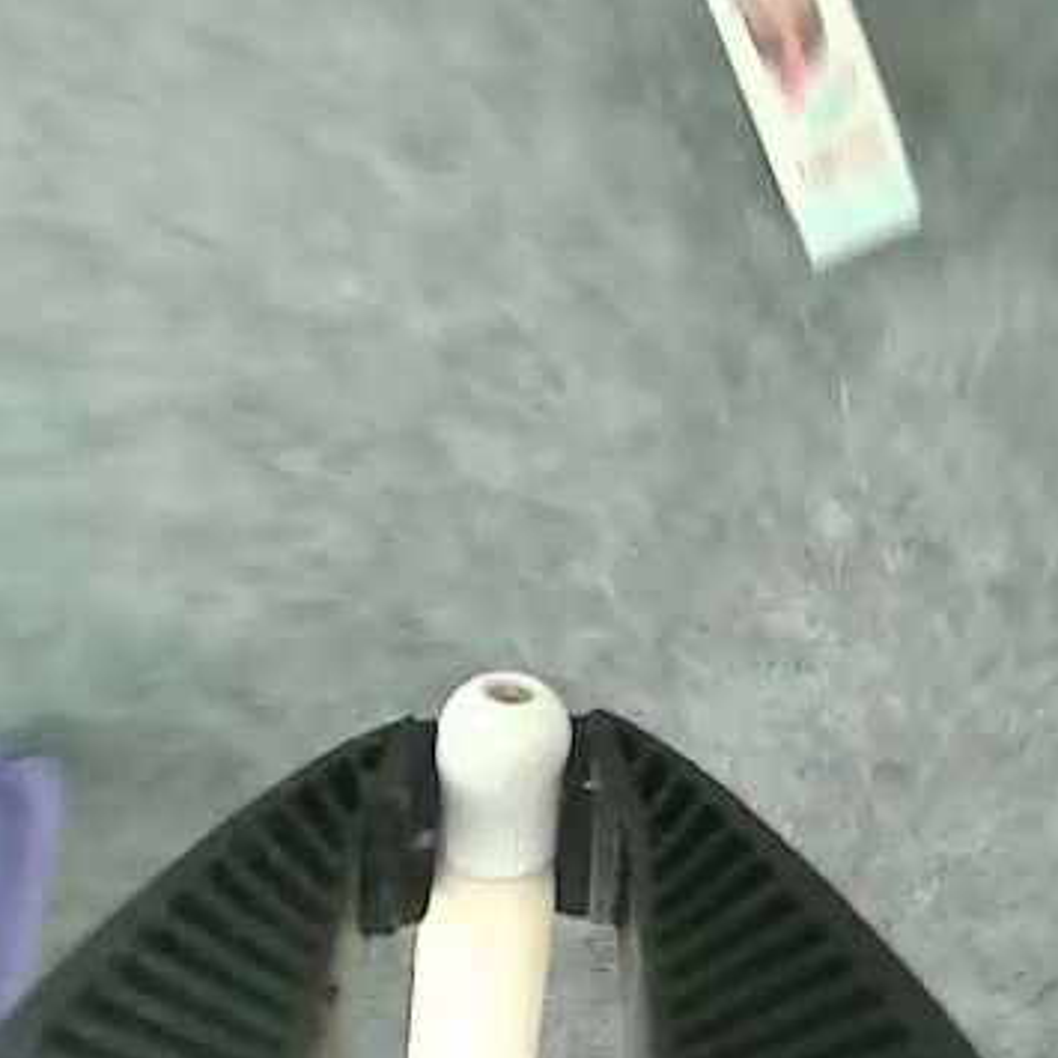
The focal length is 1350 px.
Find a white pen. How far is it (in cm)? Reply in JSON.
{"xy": [469, 1020], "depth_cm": 13.4}
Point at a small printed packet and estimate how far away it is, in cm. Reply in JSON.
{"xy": [782, 22], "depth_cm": 18.7}
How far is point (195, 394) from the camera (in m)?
0.22
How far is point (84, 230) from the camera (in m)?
0.22
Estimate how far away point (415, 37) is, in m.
0.20
